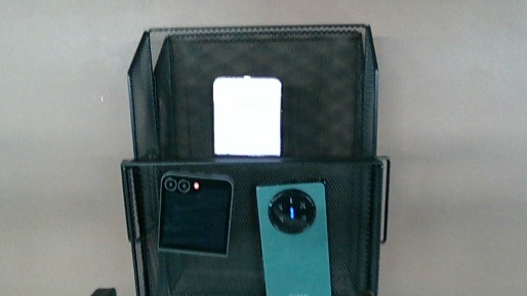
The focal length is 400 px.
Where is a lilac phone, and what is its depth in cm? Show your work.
Pixel: (247, 117)
Edge pixels: (213, 116), (281, 116)
Apparent size = 281 - 213 = 68 px
Real size ≈ 8.8 cm
Depth = focal length * real size / apparent size = 400 * 8.8 / 68 = 51.8 cm
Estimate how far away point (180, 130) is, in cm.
52.4
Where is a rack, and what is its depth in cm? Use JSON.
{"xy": [139, 113], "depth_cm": 41.1}
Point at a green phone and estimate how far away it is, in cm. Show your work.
Pixel: (295, 251)
Edge pixels: (263, 256), (328, 252)
Apparent size = sqrt((328 - 263)^2 + (256 - 252)^2) = 65 px
Real size ≈ 6.6 cm
Depth = focal length * real size / apparent size = 400 * 6.6 / 65 = 40.6 cm
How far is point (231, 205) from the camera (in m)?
0.397
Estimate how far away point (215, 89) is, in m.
0.512
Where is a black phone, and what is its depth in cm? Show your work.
Pixel: (194, 214)
Edge pixels: (192, 252), (197, 179)
Apparent size = sqrt((197 - 192)^2 + (252 - 179)^2) = 73 px
Real size ≈ 7.8 cm
Depth = focal length * real size / apparent size = 400 * 7.8 / 73 = 42.7 cm
